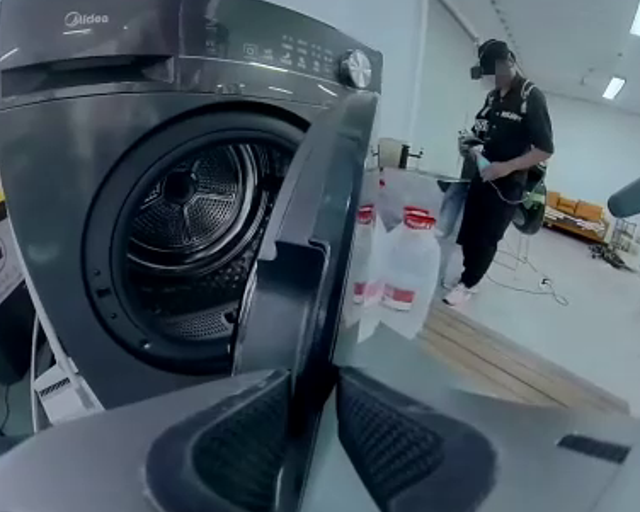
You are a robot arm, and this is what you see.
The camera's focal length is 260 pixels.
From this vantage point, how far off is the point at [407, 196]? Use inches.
59.4 in
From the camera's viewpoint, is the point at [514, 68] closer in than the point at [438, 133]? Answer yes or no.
Yes
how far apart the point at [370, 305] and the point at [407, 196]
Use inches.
37.3 in
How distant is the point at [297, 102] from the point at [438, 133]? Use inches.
92.4 in
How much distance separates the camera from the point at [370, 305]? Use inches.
32.0 in
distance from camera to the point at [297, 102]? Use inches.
12.9 in
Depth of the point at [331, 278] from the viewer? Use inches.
4.2 in
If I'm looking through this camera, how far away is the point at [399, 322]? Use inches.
38.3 in
